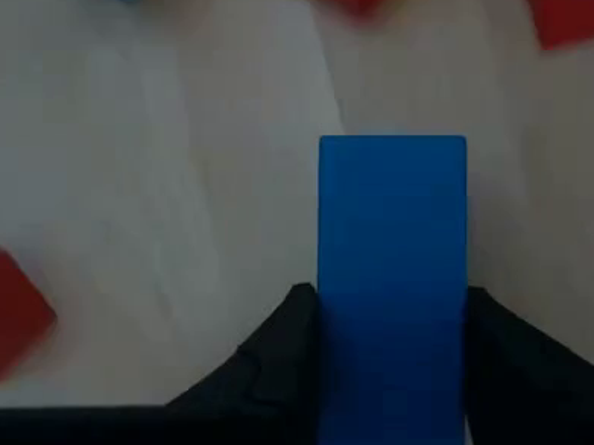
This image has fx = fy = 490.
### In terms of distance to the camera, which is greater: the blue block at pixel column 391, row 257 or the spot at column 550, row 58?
Checking the blue block at pixel column 391, row 257 against the spot at column 550, row 58, the farther from the camera turns out to be the spot at column 550, row 58.

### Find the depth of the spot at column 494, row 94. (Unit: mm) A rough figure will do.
In camera coordinates, the spot at column 494, row 94 has a depth of 128 millimetres.

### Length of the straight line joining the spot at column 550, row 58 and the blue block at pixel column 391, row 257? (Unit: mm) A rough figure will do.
Straight-line distance, the spot at column 550, row 58 to the blue block at pixel column 391, row 257: 77 millimetres.

